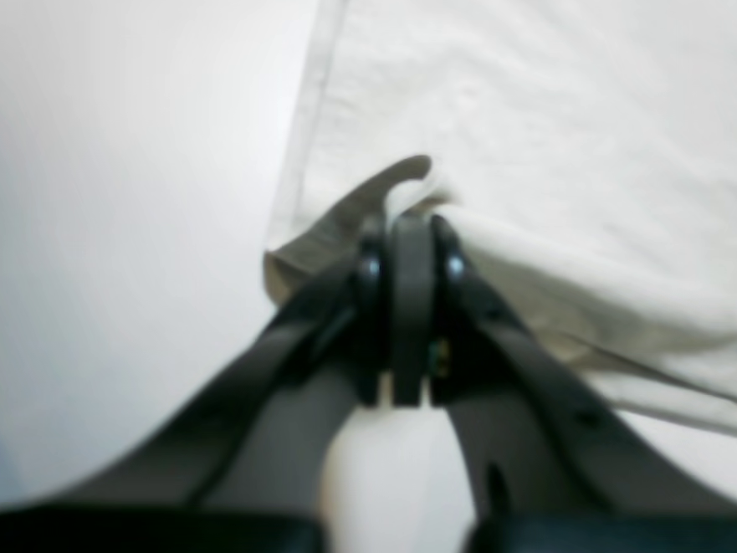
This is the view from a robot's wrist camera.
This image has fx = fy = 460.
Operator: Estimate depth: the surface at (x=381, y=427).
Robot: 203 millimeters
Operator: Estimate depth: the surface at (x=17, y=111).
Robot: 208 millimeters
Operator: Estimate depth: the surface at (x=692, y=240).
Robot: 234 millimeters
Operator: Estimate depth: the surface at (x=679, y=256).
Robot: 231 millimeters
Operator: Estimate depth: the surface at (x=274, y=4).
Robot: 227 millimeters
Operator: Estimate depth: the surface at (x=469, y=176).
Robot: 224 millimeters
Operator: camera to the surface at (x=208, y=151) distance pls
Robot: 213 millimeters
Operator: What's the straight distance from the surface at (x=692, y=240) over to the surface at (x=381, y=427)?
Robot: 192 millimeters
